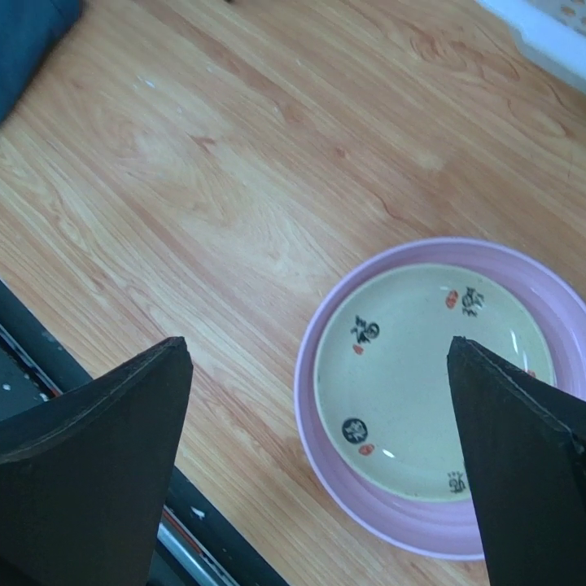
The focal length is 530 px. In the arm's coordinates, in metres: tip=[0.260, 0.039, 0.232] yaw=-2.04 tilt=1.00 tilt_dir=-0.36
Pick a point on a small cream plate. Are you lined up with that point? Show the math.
Small cream plate: at (422, 303)
Going straight down, the gripper lands at: (377, 350)
Error right in the image ≈ 0.031 m
Error up in the image ≈ 0.030 m
Image right, in the arm's axes = (cos(yaw), sin(yaw)) = (cos(-2.04), sin(-2.04)) = (-0.452, -0.892)
Image up, in the arm's axes = (-sin(yaw), cos(yaw)) = (0.892, -0.452)
Move = error right * image right + error up * image up = 0.031 * (-0.452, -0.892) + 0.030 * (0.892, -0.452) = (0.013, -0.041) m
New position = tip + move = (0.260, 0.039) + (0.013, -0.041) = (0.273, -0.002) m
Distance to move = sqrt(0.013^2 + (-0.041)^2) = 0.043 m
Lined up (within 0.02 m)? 0.043 >= 0.02, so no
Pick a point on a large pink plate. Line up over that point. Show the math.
Large pink plate: at (433, 527)
Going straight down, the gripper lands at: (377, 350)
Error right in the image ≈ 0.035 m
Error up in the image ≈ -0.113 m
Image right, in the arm's axes = (cos(yaw), sin(yaw)) = (cos(-2.04), sin(-2.04)) = (-0.452, -0.892)
Image up, in the arm's axes = (-sin(yaw), cos(yaw)) = (0.892, -0.452)
Move = error right * image right + error up * image up = 0.035 * (-0.452, -0.892) + (-0.113) * (0.892, -0.452) = (-0.117, 0.020) m
New position = tip + move = (0.260, 0.039) + (-0.117, 0.020) = (0.143, 0.059) m
Distance to move = sqrt((-0.117)^2 + 0.020^2) = 0.119 m
Already lined up (within 0.02 m)? 0.119 >= 0.02, so no
